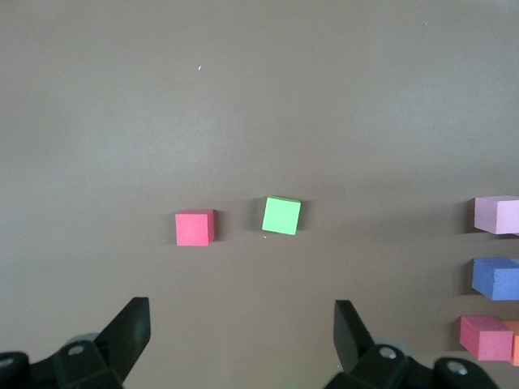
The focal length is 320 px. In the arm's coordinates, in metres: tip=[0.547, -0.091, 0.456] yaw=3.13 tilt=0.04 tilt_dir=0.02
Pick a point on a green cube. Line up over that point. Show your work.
Green cube: pixel (281, 211)
Where the gripper would land: (266, 212)
Error right in the image ≈ 0.027 m
Error up in the image ≈ 0.003 m
Image right, in the arm's axes = (cos(yaw), sin(yaw)) = (cos(3.13), sin(3.13)) = (-1.000, 0.012)
Image up, in the arm's axes = (-sin(yaw), cos(yaw)) = (-0.012, -1.000)
Move = error right × image right + error up × image up = 0.027 × (-1.000, 0.012) + 0.003 × (-0.012, -1.000) = (-0.027, -0.003) m
New position = tip + move = (0.547, -0.091) + (-0.027, -0.003) = (0.520, -0.094) m
Length of the move = √((-0.027)² + (-0.003)²) = 0.027 m
Lined up already (within 0.02 m)? 0.027 ≥ 0.02, so no
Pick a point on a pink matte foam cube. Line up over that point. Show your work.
Pink matte foam cube: pixel (195, 223)
Where the gripper would land: (266, 212)
Error right in the image ≈ -0.129 m
Error up in the image ≈ -0.018 m
Image right, in the arm's axes = (cos(yaw), sin(yaw)) = (cos(3.13), sin(3.13)) = (-1.000, 0.012)
Image up, in the arm's axes = (-sin(yaw), cos(yaw)) = (-0.012, -1.000)
Move = error right × image right + error up × image up = -0.129 × (-1.000, 0.012) + (-0.018) × (-0.012, -1.000) = (0.129, 0.016) m
New position = tip + move = (0.547, -0.091) + (0.129, 0.016) = (0.676, -0.075) m
Length of the move = √(0.129² + 0.016²) = 0.130 m
Lined up already (within 0.02 m)? 0.130 ≥ 0.02, so no
